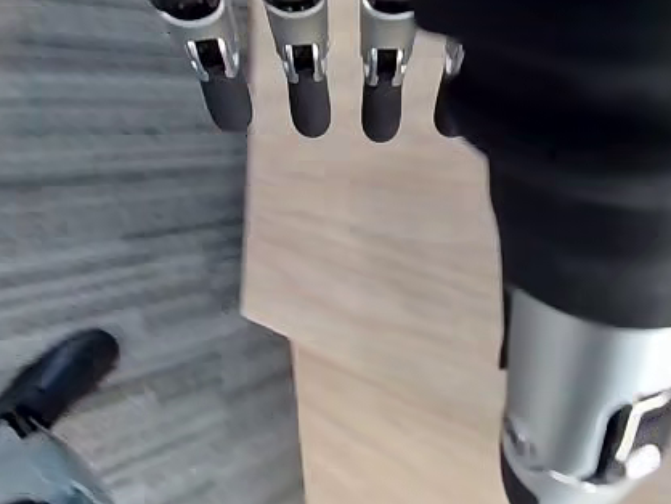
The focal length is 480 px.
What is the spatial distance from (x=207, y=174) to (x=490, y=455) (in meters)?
0.490

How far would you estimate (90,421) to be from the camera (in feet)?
2.058

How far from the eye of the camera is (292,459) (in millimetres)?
809

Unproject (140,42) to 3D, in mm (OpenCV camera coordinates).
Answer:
(-242, -263, 614)

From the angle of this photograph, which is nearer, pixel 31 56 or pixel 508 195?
pixel 508 195

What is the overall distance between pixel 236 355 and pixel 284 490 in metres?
0.246

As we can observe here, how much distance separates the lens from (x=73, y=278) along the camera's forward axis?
60.0 cm

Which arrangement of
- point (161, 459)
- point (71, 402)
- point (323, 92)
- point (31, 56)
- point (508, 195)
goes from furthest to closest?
1. point (161, 459)
2. point (71, 402)
3. point (31, 56)
4. point (323, 92)
5. point (508, 195)

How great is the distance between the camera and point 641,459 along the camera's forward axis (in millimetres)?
66

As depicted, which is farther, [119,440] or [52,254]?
[119,440]

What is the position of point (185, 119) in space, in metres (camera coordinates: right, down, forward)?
(-0.198, -0.178, 0.656)

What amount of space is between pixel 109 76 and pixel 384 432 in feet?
1.778

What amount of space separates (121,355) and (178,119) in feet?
1.023

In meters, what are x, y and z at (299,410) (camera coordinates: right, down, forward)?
(-0.054, 0.244, 0.778)

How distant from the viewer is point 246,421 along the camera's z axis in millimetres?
754

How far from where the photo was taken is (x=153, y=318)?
25.96 inches

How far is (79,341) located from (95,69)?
0.323m

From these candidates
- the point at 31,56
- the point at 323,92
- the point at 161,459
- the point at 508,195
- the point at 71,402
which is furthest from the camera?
the point at 161,459

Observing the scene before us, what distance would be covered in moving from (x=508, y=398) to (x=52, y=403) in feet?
2.120

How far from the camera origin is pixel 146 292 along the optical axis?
65.2 cm

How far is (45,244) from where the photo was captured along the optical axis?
580mm

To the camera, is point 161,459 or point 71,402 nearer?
point 71,402

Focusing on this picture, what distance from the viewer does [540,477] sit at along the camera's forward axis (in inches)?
2.94
